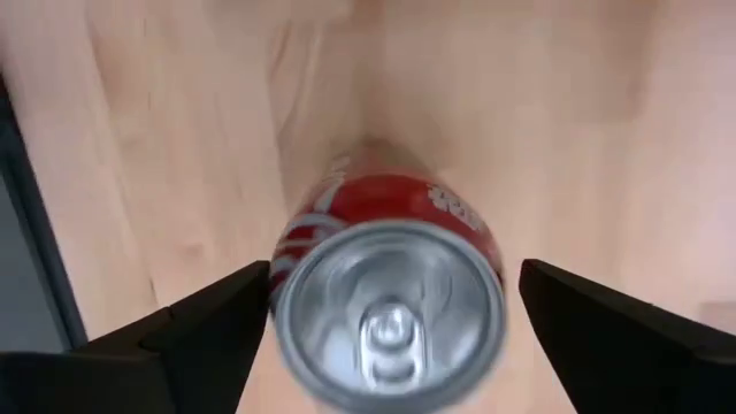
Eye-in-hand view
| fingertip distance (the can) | 0.8 inches |
